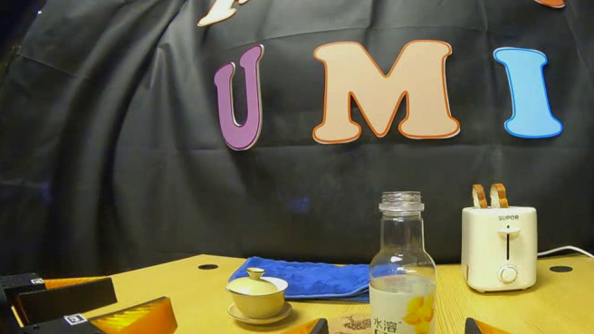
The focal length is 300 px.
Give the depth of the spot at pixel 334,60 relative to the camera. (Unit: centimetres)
77.7 cm
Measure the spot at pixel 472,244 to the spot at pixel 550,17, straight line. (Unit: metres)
0.869 m
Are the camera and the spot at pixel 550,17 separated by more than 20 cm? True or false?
true
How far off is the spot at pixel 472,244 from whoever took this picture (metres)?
0.408 m
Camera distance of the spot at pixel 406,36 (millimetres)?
709 mm
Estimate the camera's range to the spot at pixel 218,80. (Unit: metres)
0.914 m
